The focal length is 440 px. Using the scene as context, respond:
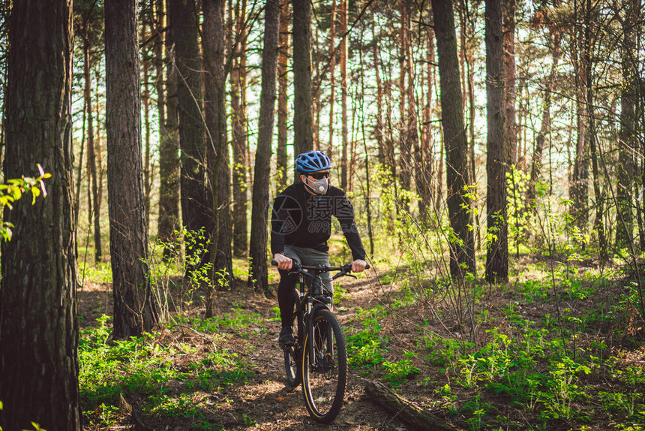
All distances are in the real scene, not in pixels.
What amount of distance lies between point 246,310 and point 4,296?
19.4 ft

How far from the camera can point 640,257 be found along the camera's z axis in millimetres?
9078

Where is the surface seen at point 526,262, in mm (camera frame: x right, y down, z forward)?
(5765, 1327, 12398)

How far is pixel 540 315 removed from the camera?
22.1ft

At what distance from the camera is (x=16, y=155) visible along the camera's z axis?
317 centimetres

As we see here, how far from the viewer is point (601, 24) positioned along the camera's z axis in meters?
5.30

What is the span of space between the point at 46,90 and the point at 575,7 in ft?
19.9

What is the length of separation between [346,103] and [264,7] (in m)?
8.36

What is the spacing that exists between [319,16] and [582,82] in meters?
15.2

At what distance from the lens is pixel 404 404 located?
3795 millimetres

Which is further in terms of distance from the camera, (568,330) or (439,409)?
(568,330)

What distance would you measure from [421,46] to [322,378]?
51.1ft

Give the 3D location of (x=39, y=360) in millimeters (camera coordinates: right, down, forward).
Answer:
(-2061, 1051, 3188)

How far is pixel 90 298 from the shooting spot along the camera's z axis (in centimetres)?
911

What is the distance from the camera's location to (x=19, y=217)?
314 centimetres

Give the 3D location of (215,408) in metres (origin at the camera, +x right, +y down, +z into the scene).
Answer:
(-1.02, 1.83, 4.16)

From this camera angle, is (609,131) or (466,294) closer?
(466,294)

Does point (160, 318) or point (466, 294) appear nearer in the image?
point (466, 294)

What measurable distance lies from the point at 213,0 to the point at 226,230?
17.3 ft

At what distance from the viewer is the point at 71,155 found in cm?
343

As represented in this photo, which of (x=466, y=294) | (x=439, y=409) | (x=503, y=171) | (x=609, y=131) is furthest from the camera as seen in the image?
(x=503, y=171)

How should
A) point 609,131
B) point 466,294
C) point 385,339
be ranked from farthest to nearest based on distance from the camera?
point 609,131 → point 385,339 → point 466,294

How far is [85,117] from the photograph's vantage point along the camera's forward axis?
49.7 feet
